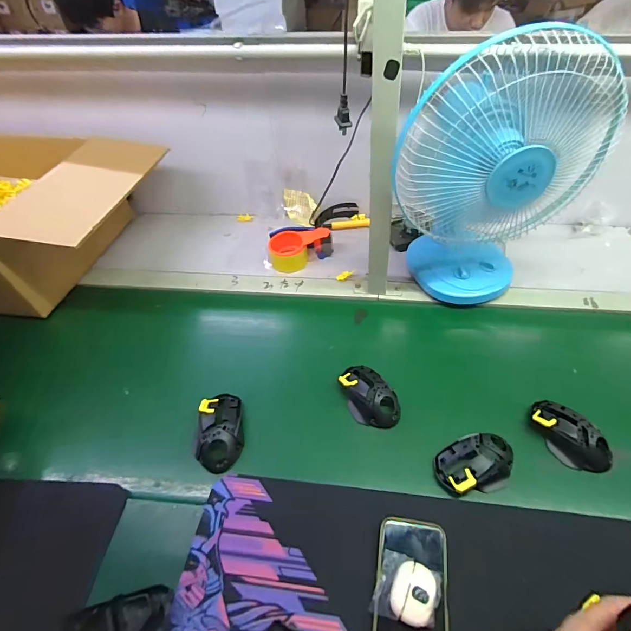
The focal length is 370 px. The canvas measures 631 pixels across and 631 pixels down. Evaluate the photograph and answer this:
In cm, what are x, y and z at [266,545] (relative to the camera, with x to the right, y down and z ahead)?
(-5.8, 28.4, 49.1)

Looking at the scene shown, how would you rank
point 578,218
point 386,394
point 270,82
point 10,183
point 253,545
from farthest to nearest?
point 10,183, point 578,218, point 270,82, point 386,394, point 253,545

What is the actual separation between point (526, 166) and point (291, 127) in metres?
0.521

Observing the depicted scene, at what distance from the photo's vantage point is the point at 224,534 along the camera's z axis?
502 millimetres

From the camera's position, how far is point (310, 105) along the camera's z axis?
77.2 cm

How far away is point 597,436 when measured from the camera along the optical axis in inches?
19.50

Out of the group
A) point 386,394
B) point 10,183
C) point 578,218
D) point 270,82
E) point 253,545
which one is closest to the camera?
point 253,545

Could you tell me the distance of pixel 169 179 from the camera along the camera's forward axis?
0.962 m

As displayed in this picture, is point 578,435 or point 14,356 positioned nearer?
point 578,435

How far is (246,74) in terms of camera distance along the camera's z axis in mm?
729

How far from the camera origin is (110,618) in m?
0.453

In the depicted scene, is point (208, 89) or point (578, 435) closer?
point (578, 435)

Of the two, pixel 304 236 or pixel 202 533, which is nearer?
pixel 202 533

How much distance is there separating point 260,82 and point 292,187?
0.238 metres

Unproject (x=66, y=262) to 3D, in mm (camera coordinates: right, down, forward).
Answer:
(-517, -116, 827)

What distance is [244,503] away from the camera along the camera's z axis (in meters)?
0.524

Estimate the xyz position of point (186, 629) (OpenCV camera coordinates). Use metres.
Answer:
(-0.139, 0.344, 0.450)

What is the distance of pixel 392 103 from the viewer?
0.476m

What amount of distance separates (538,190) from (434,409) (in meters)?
0.471

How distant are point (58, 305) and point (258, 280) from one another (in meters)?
0.406

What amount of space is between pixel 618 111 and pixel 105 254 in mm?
1025

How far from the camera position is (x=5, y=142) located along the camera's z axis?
1.096 metres

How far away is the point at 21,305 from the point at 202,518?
0.547m
